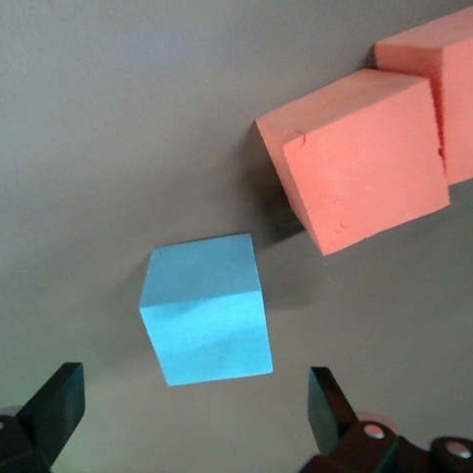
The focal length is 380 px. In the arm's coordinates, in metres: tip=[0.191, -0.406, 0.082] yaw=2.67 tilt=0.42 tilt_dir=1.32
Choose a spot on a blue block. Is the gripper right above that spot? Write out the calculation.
Blue block: pixel (201, 309)
Going straight down, the gripper lands at: (193, 331)
Offset right in the picture ≈ 0.004 m
Offset up in the picture ≈ 0.013 m
Picture right, in the arm's axes = (cos(yaw), sin(yaw)) = (cos(2.67), sin(2.67)) = (-0.891, 0.454)
Picture up, in the arm's axes = (-sin(yaw), cos(yaw)) = (-0.454, -0.891)
Move = offset right * picture right + offset up * picture up = 0.004 * (-0.891, 0.454) + 0.013 * (-0.454, -0.891) = (-0.009, -0.010) m
Goal = tip + move = (0.191, -0.406) + (-0.009, -0.010) = (0.182, -0.416) m
Distance to move = sqrt((-0.009)^2 + (-0.010)^2) = 0.013 m
Lined up (within 0.02 m)? 0.013 < 0.02, so yes
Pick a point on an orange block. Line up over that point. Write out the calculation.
Orange block: pixel (352, 147)
Going straight down, the gripper lands at: (193, 331)
Offset right in the picture ≈ 0.069 m
Offset up in the picture ≈ 0.091 m
Picture right, in the arm's axes = (cos(yaw), sin(yaw)) = (cos(2.67), sin(2.67)) = (-0.891, 0.454)
Picture up, in the arm's axes = (-sin(yaw), cos(yaw)) = (-0.454, -0.891)
Move = offset right * picture right + offset up * picture up = 0.069 * (-0.891, 0.454) + 0.091 * (-0.454, -0.891) = (-0.103, -0.050) m
Goal = tip + move = (0.191, -0.406) + (-0.103, -0.050) = (0.088, -0.456) m
Distance to move = sqrt((-0.103)^2 + (-0.050)^2) = 0.114 m
Lined up already (within 0.02 m)? 0.114 >= 0.02, so no
